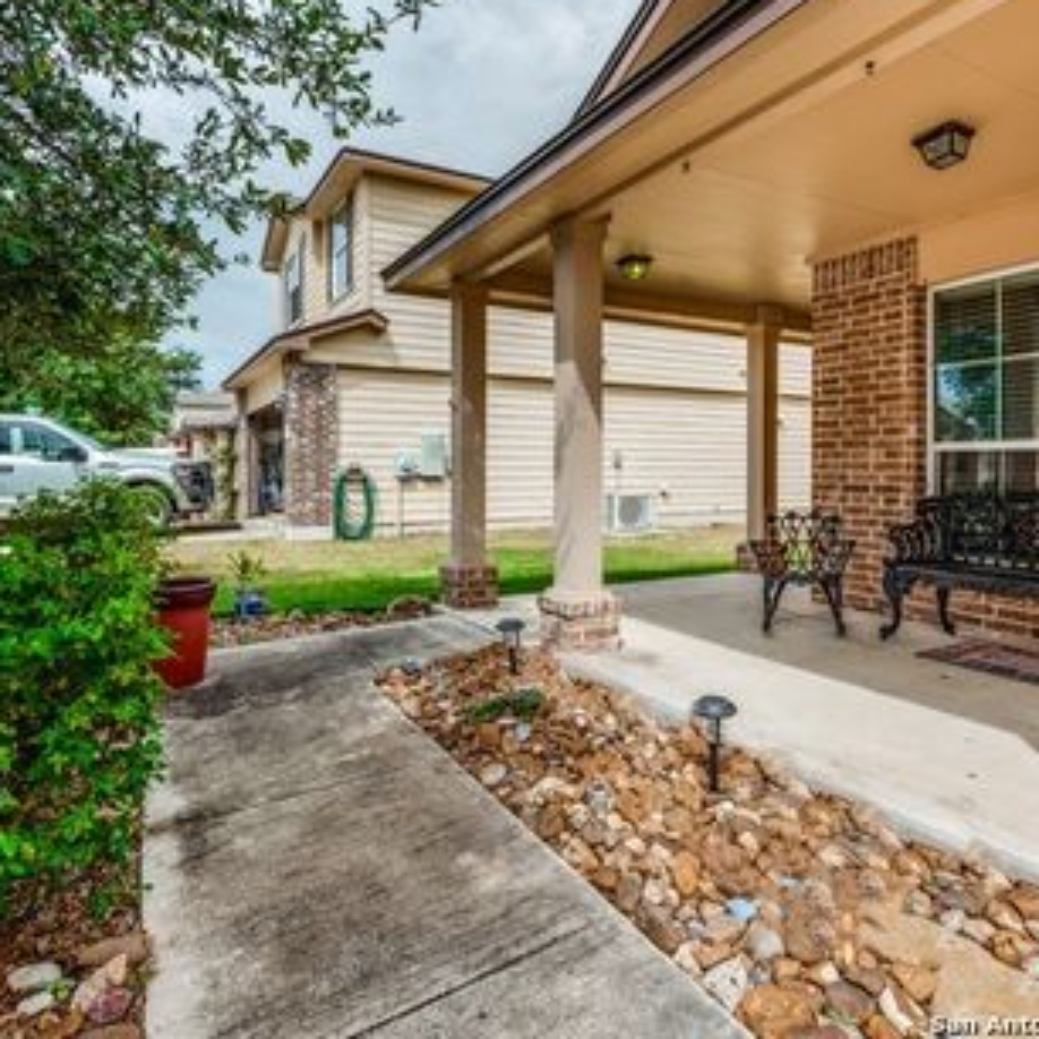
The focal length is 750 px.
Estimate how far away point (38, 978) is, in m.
1.912
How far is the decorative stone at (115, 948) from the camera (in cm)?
197.1
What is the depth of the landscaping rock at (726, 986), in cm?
184.4
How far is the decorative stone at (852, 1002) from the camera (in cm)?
177.6
